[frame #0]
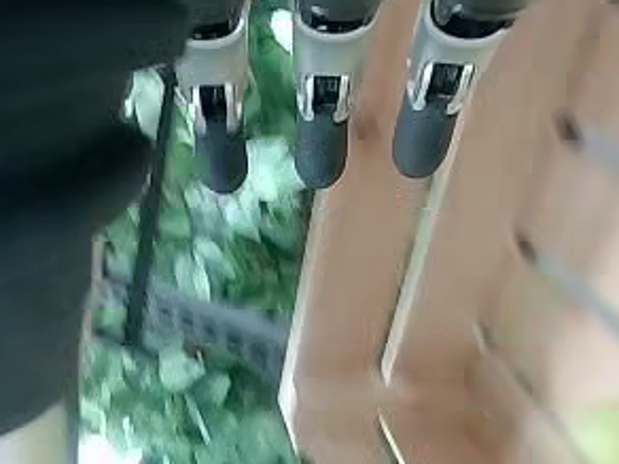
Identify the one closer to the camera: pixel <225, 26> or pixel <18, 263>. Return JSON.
{"answer": "pixel <18, 263>"}
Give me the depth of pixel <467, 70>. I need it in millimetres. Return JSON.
{"answer_mm": 150}
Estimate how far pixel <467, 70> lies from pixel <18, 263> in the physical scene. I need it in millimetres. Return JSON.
{"answer_mm": 114}
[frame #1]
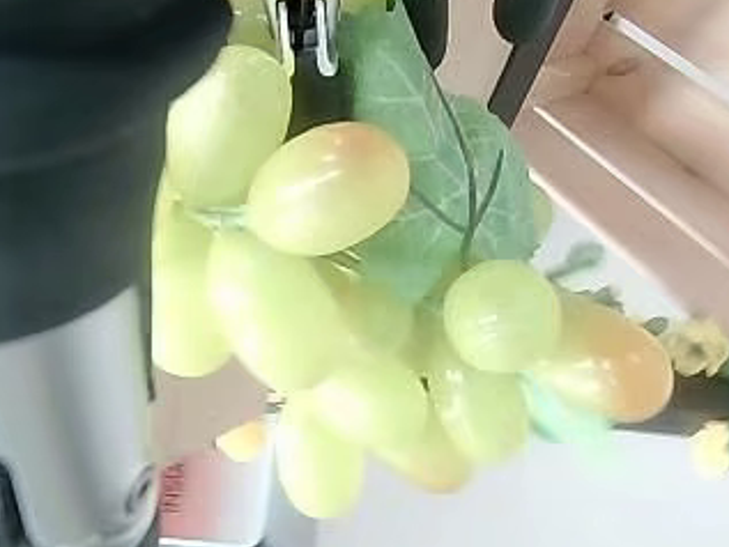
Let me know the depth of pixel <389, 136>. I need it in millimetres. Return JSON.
{"answer_mm": 132}
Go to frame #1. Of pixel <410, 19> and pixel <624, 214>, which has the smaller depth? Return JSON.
{"answer": "pixel <410, 19>"}
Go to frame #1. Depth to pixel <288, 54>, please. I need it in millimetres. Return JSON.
{"answer_mm": 142}
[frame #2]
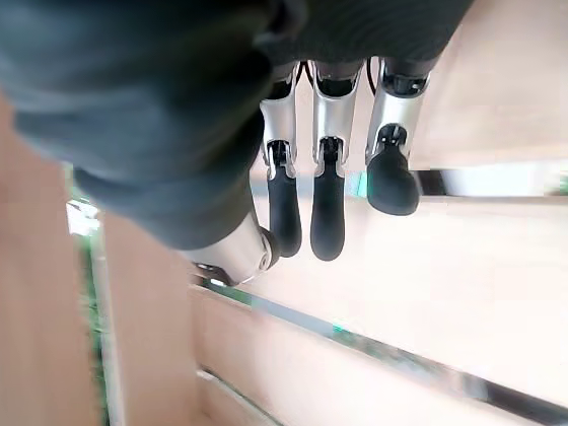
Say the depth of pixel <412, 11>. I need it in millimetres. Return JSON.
{"answer_mm": 69}
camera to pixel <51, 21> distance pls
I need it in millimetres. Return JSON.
{"answer_mm": 40}
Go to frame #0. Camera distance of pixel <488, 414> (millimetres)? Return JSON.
{"answer_mm": 322}
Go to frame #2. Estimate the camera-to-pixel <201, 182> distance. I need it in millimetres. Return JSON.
{"answer_mm": 63}
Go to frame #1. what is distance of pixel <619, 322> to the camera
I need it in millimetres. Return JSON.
{"answer_mm": 167}
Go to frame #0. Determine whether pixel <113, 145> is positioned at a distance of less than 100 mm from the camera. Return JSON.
{"answer": true}
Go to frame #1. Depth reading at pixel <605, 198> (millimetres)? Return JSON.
{"answer_mm": 456}
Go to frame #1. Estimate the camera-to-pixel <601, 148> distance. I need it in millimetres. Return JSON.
{"answer_mm": 497}
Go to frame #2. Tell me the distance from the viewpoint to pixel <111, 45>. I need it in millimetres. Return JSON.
{"answer_mm": 43}
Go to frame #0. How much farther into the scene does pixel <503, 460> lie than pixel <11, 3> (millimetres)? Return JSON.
{"answer_mm": 260}
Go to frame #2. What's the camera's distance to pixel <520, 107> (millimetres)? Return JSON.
{"answer_mm": 131}
